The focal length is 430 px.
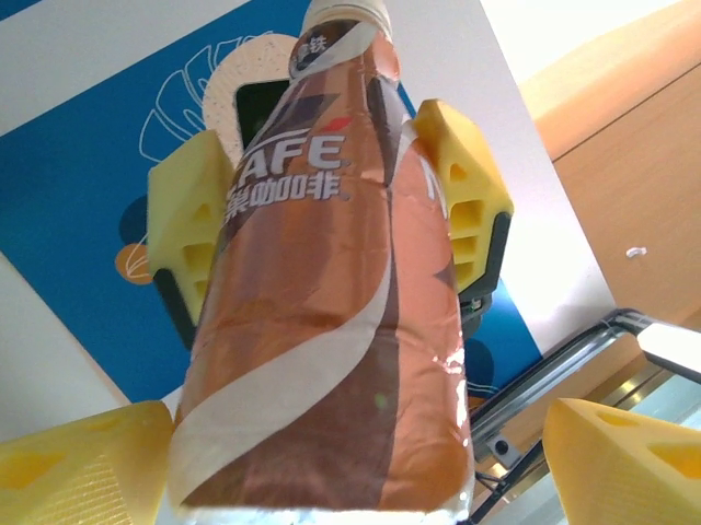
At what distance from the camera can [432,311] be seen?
0.266 ft

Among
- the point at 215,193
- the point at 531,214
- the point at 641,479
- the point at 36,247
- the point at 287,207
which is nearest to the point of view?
the point at 641,479

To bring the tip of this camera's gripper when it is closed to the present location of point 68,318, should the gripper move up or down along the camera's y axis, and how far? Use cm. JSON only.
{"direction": "down", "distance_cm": 4.6}

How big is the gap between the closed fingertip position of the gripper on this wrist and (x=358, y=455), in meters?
0.031

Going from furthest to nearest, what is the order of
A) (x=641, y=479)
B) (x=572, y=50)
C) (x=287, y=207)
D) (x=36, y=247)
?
(x=572, y=50), (x=36, y=247), (x=287, y=207), (x=641, y=479)

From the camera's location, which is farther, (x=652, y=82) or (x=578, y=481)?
(x=652, y=82)

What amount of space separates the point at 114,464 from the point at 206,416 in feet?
0.069

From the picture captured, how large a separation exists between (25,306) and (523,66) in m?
0.956

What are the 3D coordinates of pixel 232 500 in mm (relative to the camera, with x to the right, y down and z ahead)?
(-17, 34, 62)

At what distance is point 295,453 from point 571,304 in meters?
0.854

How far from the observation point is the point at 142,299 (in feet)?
2.049

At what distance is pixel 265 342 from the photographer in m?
0.070

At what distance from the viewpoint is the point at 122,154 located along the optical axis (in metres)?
0.588

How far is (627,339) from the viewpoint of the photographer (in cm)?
101.8

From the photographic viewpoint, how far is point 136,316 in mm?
626

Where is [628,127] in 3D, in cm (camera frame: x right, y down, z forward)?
(62.0, -30.1, 95.4)

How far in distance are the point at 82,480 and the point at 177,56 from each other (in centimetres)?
64.1

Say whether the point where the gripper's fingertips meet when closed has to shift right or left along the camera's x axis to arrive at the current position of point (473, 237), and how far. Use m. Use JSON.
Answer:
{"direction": "right", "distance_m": 0.036}

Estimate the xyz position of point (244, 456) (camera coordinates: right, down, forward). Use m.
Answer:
(-0.016, 0.029, 0.064)

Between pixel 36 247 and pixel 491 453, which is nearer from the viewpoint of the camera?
pixel 36 247

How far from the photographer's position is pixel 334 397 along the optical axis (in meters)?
0.066

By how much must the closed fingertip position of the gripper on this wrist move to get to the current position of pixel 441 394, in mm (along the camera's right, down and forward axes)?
(14, -12, -19)

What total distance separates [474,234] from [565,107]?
942 mm

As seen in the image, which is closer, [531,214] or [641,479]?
[641,479]

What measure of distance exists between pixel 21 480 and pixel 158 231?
61 millimetres

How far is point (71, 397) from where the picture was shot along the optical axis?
0.620m

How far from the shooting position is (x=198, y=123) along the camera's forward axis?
607mm
